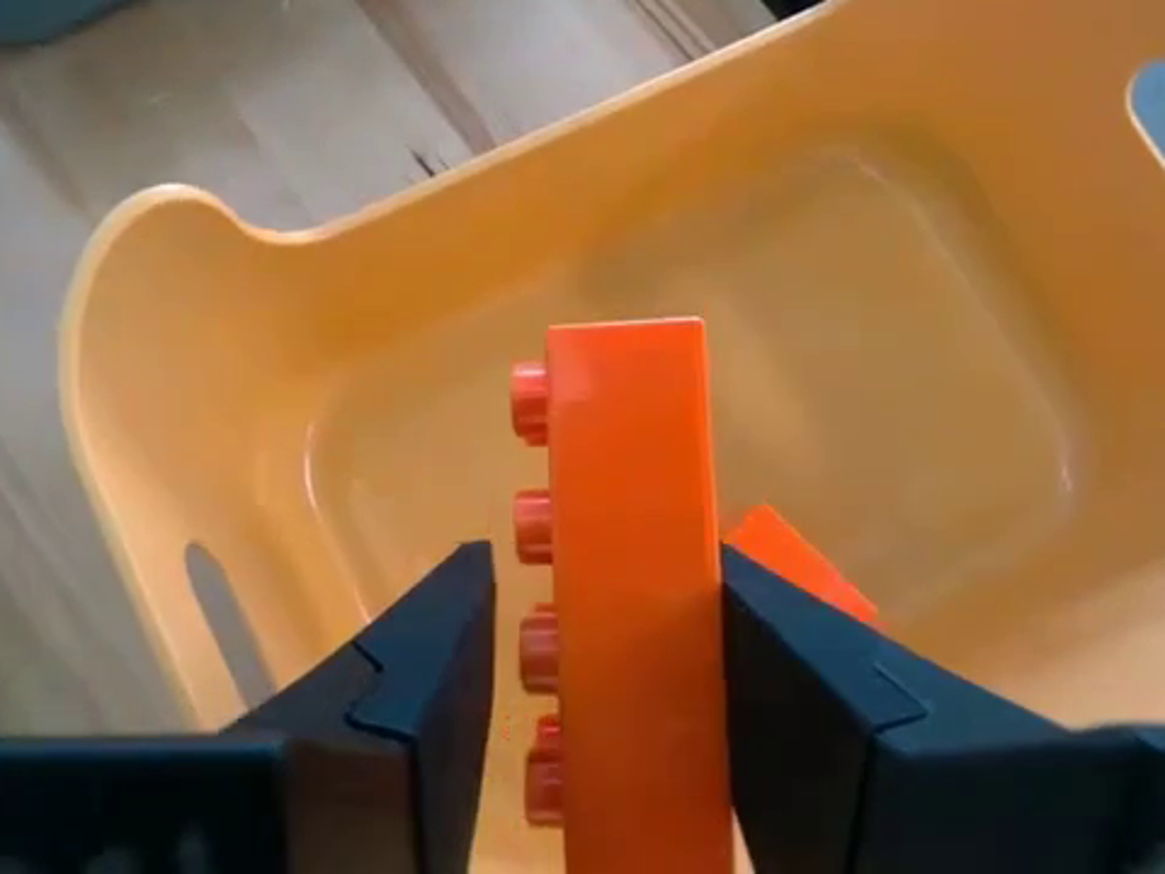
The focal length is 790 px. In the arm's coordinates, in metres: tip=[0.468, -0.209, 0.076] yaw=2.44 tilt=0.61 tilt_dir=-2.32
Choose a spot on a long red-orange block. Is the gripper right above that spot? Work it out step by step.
Long red-orange block: at (632, 571)
Going straight down, the gripper lands at: (598, 573)
Gap right in the picture ≈ 0.001 m
Gap up in the picture ≈ -0.002 m
Picture right, in the arm's axes = (cos(yaw), sin(yaw)) = (cos(2.44), sin(2.44)) = (-0.764, 0.645)
Picture up, in the arm's axes = (-sin(yaw), cos(yaw)) = (-0.645, -0.764)
Move = gap right × picture right + gap up × picture up = 0.001 × (-0.764, 0.645) + (-0.002) × (-0.645, -0.764) = (0.001, 0.002) m
Target = tip + move = (0.468, -0.209) + (0.001, 0.002) = (0.469, -0.207) m
Length of the move = √(0.001² + 0.002²) = 0.002 m
Lined up (within 0.02 m)? 0.002 < 0.02, so yes
